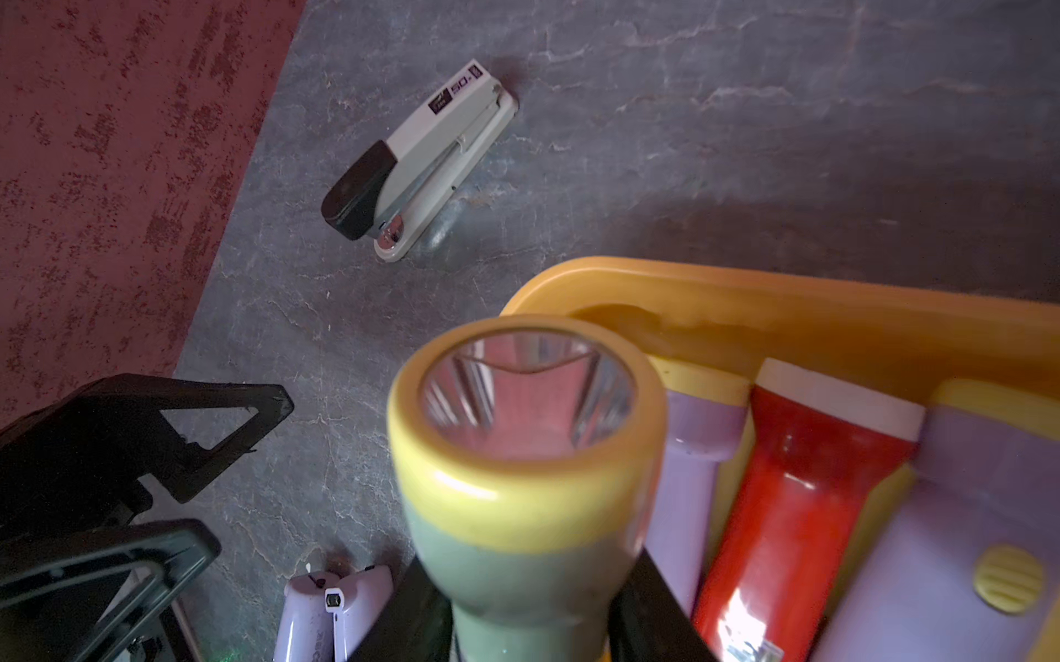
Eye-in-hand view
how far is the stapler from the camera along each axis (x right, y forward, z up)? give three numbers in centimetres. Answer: (-9.1, 25.9, 8.6)
